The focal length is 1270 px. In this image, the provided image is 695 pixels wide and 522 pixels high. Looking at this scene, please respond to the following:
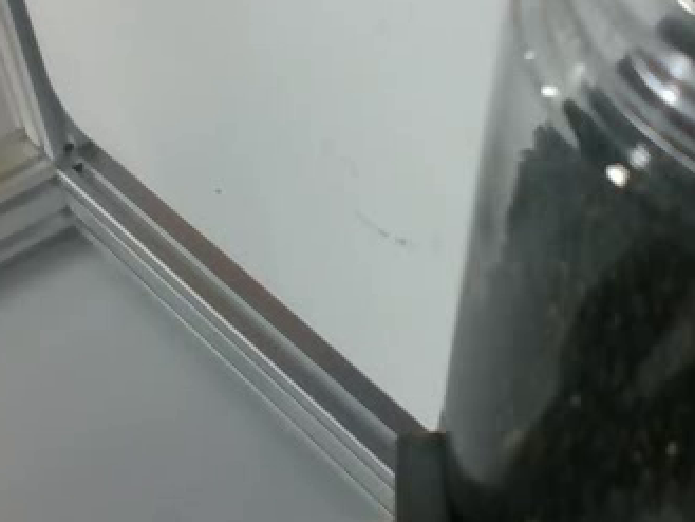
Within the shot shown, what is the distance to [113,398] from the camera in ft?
2.695

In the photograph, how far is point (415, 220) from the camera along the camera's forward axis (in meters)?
0.457

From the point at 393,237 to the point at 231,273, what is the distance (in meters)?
0.351

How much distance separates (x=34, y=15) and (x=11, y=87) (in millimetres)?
226

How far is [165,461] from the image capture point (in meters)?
0.781

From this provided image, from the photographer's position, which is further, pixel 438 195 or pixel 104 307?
pixel 104 307

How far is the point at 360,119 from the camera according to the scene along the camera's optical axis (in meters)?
0.454

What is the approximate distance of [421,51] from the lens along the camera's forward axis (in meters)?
0.399

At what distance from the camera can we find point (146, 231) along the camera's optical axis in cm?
85.5

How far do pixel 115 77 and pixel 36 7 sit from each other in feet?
0.243

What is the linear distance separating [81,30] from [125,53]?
43mm

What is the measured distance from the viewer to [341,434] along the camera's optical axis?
71.6cm

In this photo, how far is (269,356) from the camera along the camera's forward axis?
2.493 feet

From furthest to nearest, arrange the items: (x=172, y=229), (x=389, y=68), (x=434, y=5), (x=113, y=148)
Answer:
1. (x=172, y=229)
2. (x=113, y=148)
3. (x=389, y=68)
4. (x=434, y=5)

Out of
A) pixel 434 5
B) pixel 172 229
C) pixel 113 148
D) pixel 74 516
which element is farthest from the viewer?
pixel 172 229

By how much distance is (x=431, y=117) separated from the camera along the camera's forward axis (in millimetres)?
414

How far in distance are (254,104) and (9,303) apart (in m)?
0.429

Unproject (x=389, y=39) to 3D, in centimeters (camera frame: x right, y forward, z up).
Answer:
(1.4, 41.1, 7.1)

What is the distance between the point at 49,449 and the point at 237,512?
0.131 meters

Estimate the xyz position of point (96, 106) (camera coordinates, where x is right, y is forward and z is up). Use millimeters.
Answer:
(-130, 674, 80)

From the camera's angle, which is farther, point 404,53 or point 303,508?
point 303,508

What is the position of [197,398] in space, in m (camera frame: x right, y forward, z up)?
(-0.094, 0.812, -0.087)
